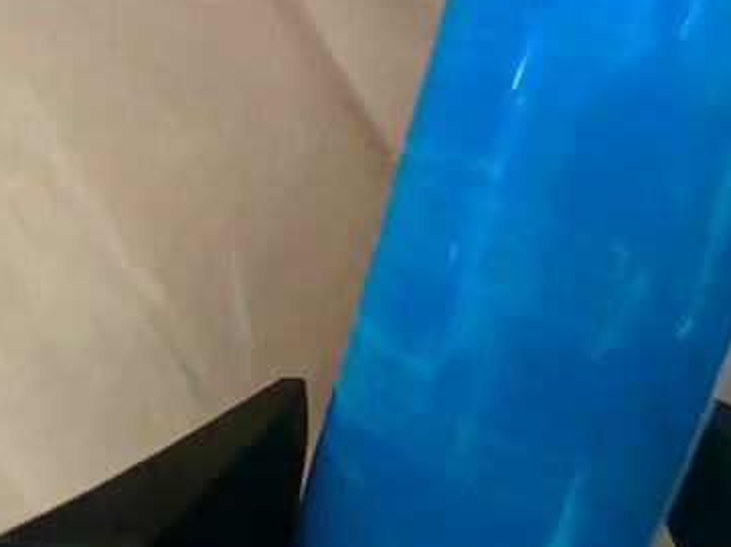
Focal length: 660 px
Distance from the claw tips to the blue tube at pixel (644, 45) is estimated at 2.5 inches.
